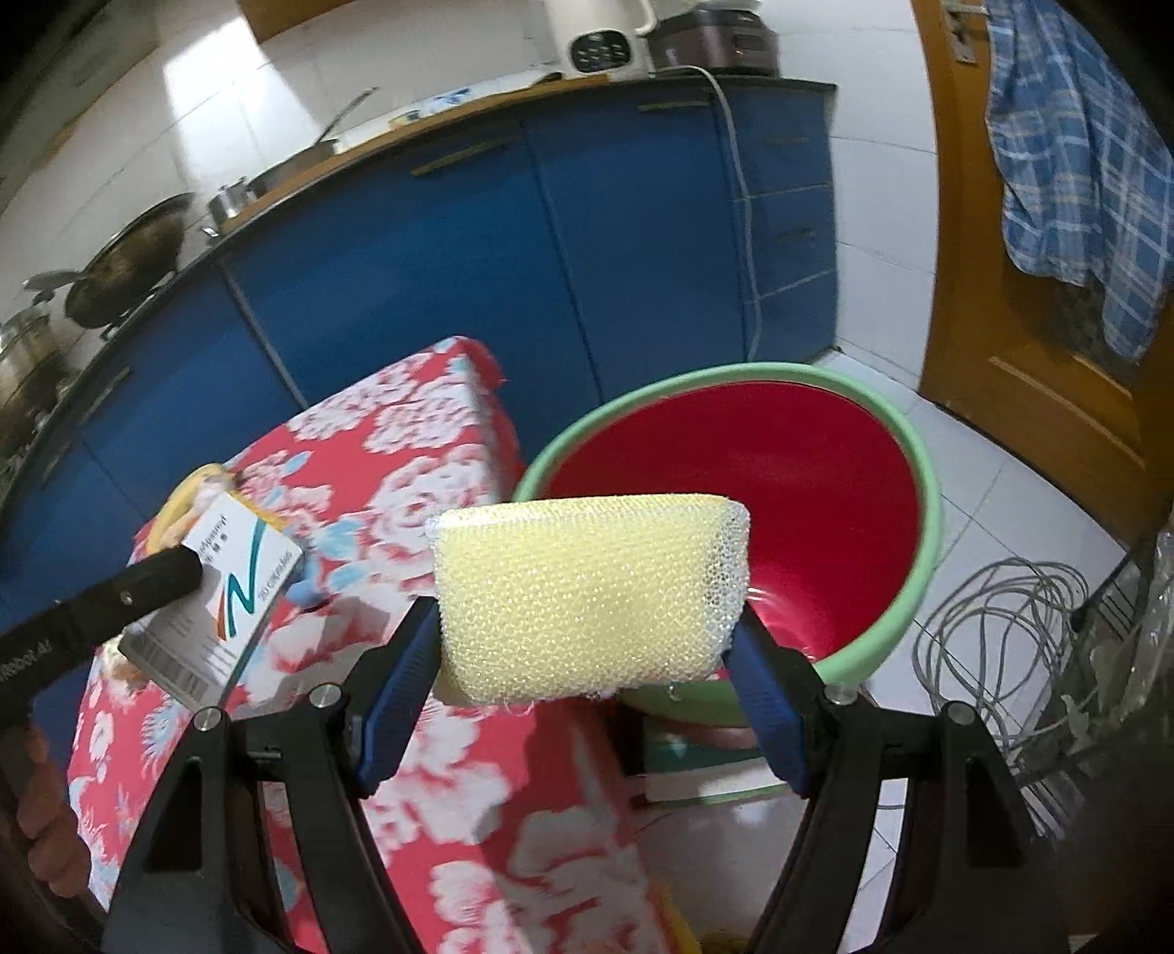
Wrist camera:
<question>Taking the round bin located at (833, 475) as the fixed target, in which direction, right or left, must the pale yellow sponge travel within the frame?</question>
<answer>right</answer>
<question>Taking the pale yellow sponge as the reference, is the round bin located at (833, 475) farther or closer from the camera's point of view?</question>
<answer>farther</answer>
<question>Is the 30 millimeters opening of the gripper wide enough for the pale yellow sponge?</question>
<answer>No</answer>
